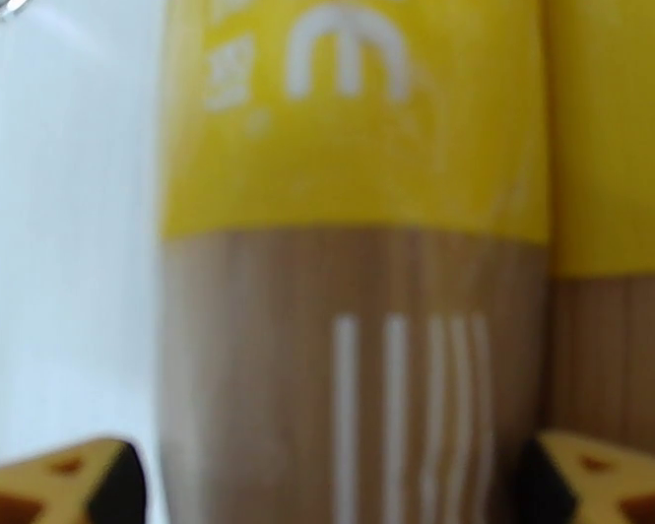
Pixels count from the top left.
Estimate the distance between the camera and pixel <491, 208>.
1: 17.3 centimeters
2: 8.4 centimeters
=> 2
What's the distance to pixel <643, 364> from the camera position?
1: 4.5 centimeters
2: 15.9 centimeters
3: 8.4 centimeters
4: 29.8 centimeters
=> 3
Who's closer to the camera, pixel <565, 362> or pixel <116, 212>?
1: pixel <565, 362>
2: pixel <116, 212>
=> 1
I need to know if pixel <420, 266> is closer than 6 centimeters to the camera.
1: No
2: Yes
=> 1
What distance separates pixel <193, 232> from the camera?
1: 9.2 centimeters
2: 19.0 centimeters
=> 1
